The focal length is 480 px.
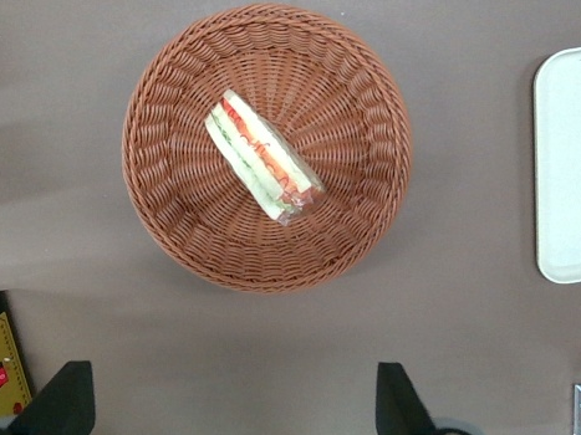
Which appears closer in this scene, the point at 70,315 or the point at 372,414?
the point at 70,315

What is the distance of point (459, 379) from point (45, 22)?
2.110 feet

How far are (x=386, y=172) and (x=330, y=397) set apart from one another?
1.014 ft

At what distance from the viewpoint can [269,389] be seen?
0.624 m

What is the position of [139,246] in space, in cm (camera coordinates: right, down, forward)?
(-18.0, 3.5, 56.9)

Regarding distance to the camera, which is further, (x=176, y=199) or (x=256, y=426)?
(x=256, y=426)

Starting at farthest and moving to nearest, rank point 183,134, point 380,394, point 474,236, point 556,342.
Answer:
point 556,342
point 474,236
point 183,134
point 380,394

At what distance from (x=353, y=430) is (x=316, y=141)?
38.9cm

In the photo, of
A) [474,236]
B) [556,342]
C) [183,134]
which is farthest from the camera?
[556,342]

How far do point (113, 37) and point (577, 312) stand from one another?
629 millimetres

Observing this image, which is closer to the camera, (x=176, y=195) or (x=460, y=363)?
(x=176, y=195)

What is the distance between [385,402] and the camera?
13.6cm

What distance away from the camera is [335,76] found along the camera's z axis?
1.663 feet

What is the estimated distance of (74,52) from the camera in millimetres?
509

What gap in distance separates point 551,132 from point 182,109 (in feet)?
1.328

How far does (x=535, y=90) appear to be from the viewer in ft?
1.703

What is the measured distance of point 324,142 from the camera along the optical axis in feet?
1.716

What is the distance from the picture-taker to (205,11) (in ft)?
1.644

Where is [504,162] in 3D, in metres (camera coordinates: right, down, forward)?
(0.240, -0.062, 0.547)

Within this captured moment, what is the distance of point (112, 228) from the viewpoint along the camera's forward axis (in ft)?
1.844

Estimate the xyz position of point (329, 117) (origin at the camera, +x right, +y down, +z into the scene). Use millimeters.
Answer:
(41, -107, 516)

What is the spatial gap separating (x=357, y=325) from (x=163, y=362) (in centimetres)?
25.1

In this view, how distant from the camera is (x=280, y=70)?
19.84 inches
